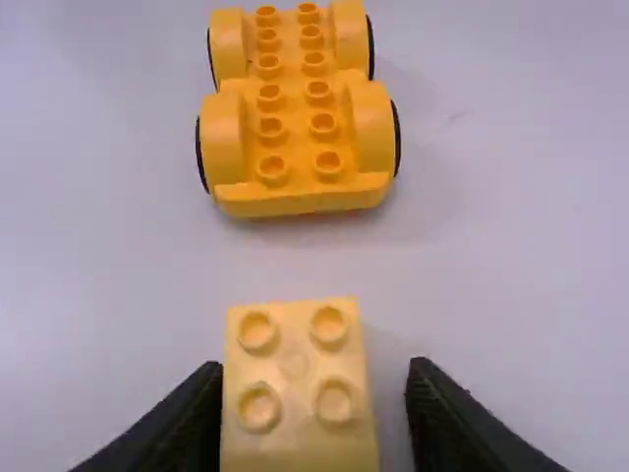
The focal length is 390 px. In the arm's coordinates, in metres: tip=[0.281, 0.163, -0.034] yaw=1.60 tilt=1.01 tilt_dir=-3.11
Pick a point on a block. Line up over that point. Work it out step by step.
Block: pixel (295, 379)
Going straight down, the gripper lands at: (318, 381)
Error right in the picture ≈ -0.004 m
Error up in the picture ≈ -0.003 m
Picture right, in the arm's axes = (cos(yaw), sin(yaw)) = (cos(1.60), sin(1.60)) = (-0.029, 1.000)
Picture up, in the arm's axes = (-sin(yaw), cos(yaw)) = (-1.000, -0.029)
Move = error right · picture right + error up · picture up = -0.004 · (-0.029, 1.000) + (-0.003) · (-1.000, -0.029) = (0.003, -0.004) m
Target = tip + move = (0.281, 0.163) + (0.003, -0.004) = (0.284, 0.159) m
Distance to move = √(0.003² + (-0.004)²) = 0.005 m
Lined up before moving (within 0.02 m)? 0.005 < 0.02, so yes
